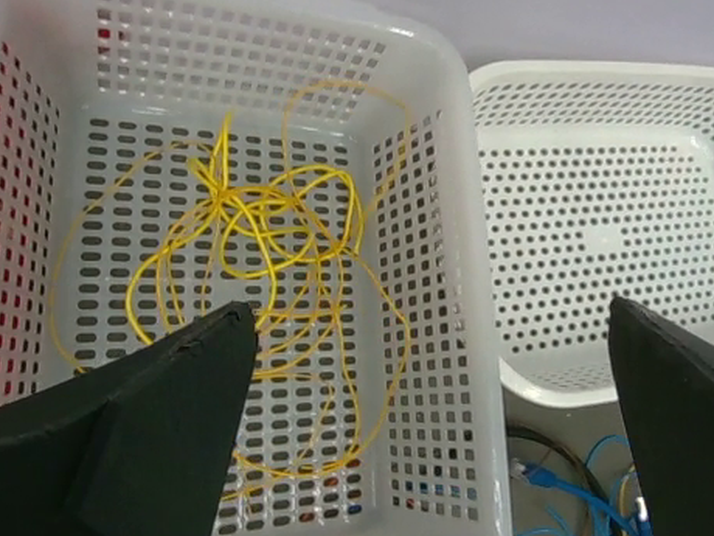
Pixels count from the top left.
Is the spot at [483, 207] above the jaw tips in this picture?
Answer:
Yes.
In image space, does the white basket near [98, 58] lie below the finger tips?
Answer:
No.
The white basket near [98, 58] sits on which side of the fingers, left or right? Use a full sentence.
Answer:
The side of the gripper that the white basket near [98, 58] is on is the left.
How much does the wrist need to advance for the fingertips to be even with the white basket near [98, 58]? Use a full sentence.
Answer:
The approach depth from the fingertips to the white basket near [98, 58] is about 0.221 metres.
